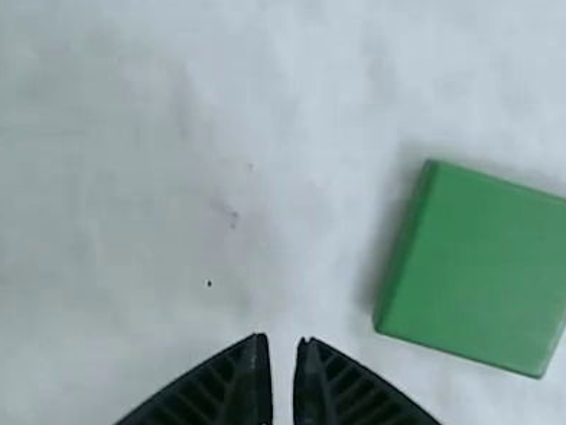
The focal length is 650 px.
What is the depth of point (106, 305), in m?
0.138
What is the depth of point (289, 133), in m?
0.128
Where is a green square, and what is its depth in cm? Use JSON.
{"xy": [493, 266], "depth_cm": 12.6}
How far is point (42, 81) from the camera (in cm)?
12.7
